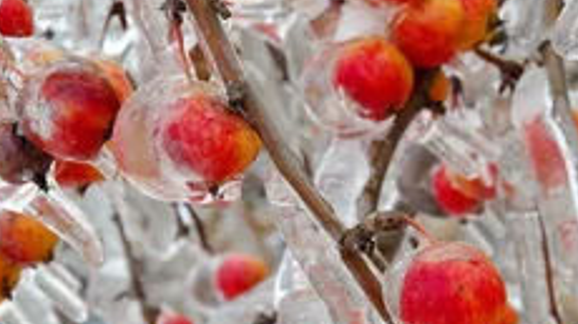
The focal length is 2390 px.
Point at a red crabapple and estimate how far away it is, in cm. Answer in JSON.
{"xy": [451, 295], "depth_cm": 49.6}
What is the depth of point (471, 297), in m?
0.498
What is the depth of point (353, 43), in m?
0.571
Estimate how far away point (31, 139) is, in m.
0.524
